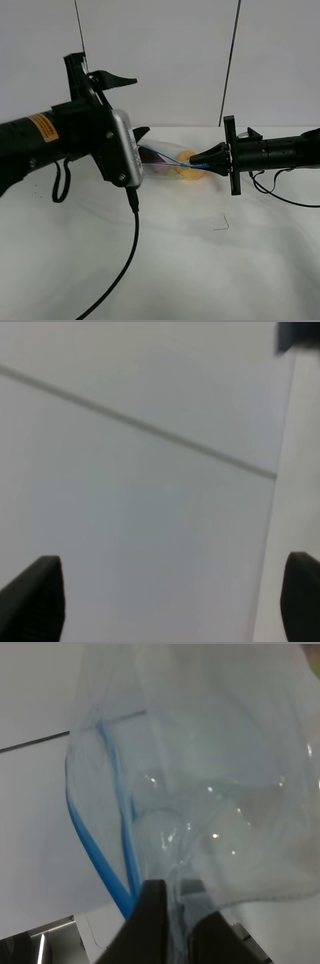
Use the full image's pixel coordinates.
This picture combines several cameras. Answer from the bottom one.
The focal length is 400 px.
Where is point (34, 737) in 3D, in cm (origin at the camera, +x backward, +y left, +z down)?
(-52.4, 16.1, -8.5)

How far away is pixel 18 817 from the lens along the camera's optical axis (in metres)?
0.563

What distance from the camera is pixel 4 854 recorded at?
583mm

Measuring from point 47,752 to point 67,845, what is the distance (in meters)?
0.143

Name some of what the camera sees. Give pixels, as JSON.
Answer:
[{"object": "blue zipper strip", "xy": [96, 856]}]

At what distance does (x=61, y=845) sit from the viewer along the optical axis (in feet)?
1.945

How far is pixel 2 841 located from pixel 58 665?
0.256 m

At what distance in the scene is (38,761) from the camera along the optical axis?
53.7cm

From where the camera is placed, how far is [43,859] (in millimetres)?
598

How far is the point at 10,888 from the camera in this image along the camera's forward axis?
1.995ft

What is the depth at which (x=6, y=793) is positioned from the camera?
546 millimetres

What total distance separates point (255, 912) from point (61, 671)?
0.384m

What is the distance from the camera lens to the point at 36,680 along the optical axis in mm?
490

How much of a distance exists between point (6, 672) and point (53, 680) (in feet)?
0.175

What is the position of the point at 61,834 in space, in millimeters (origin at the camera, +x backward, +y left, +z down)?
(-587, 142, 45)
